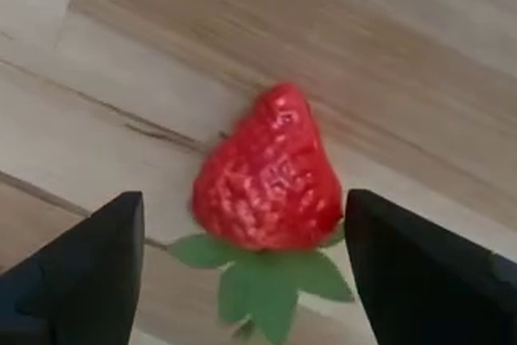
Check whether the red strawberry at (268, 186) measures more than 70 millimetres from side to side.
A: No
B: Yes
A
